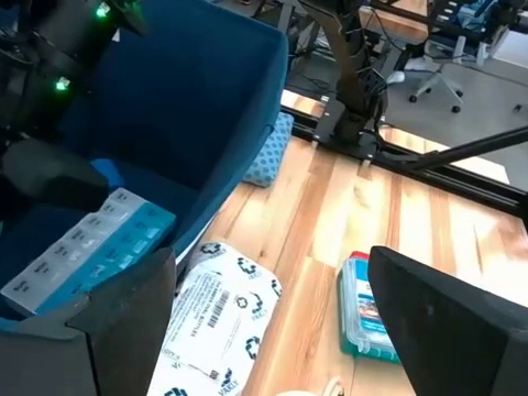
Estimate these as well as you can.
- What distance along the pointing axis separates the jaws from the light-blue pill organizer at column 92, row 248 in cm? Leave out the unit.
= 26.2
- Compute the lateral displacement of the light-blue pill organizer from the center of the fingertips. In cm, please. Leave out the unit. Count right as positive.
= -18.1
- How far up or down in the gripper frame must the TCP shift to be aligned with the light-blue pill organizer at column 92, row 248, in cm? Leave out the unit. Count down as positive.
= 13.1
